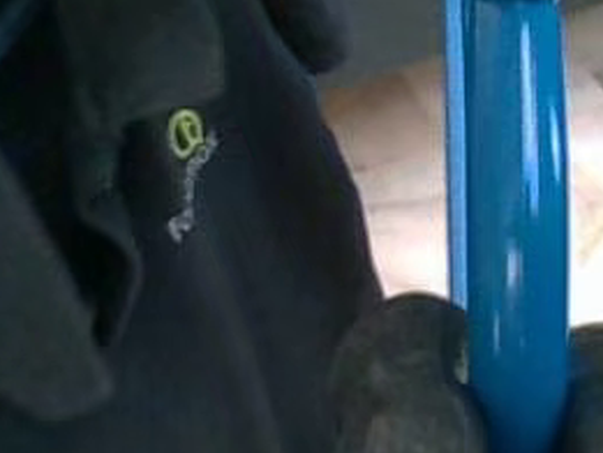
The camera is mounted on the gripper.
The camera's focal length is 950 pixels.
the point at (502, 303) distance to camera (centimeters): 7.6
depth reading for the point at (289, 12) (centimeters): 46.0
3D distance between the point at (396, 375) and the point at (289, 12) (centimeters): 39.9
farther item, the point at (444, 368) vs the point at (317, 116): point at (317, 116)
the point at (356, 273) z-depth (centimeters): 53.7
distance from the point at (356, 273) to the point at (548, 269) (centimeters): 46.2
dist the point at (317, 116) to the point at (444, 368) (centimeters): 39.9
